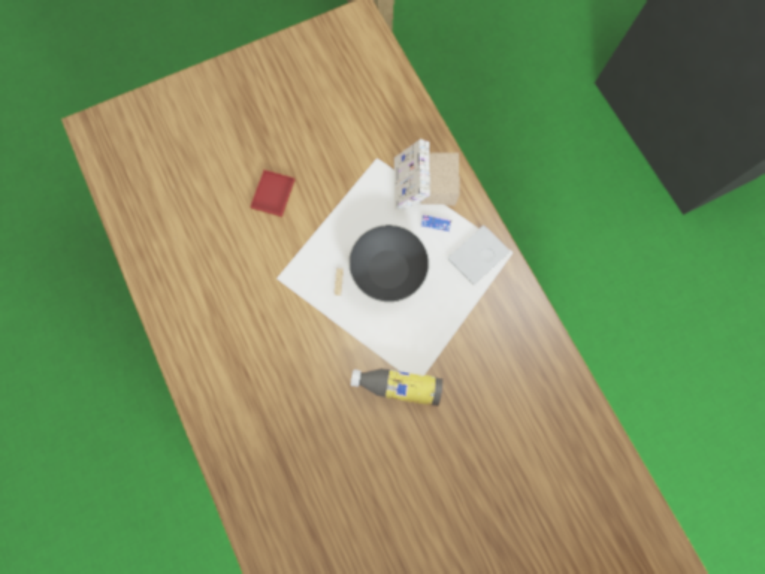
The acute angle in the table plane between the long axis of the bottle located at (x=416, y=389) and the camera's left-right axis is 9°.
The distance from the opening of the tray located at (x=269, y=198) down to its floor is 1 cm.
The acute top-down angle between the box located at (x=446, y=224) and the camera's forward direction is 82°.
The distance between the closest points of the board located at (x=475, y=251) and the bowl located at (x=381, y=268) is 6 cm.
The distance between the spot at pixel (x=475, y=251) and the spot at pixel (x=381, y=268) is 20 cm.
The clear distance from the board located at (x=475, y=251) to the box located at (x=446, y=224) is 4 cm.
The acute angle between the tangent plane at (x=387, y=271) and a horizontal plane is 0°.
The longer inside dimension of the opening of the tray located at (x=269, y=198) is 8 cm.
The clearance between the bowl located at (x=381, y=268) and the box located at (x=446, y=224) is 5 cm.
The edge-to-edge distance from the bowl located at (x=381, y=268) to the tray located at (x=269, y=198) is 18 cm.
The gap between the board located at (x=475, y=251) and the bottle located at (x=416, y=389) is 20 cm.
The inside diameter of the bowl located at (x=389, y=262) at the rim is 15 cm.
